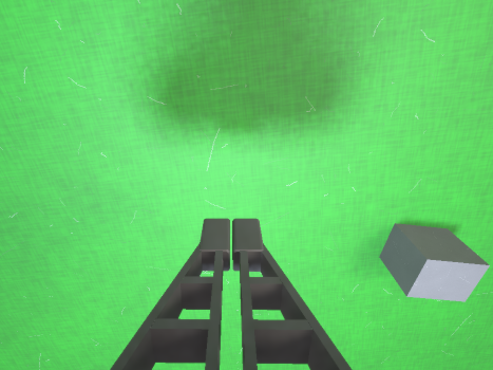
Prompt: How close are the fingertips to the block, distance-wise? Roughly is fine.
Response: 6 inches

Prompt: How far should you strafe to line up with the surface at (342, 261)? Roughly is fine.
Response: right: 4 inches

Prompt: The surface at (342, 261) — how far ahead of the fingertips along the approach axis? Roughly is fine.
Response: 3 inches

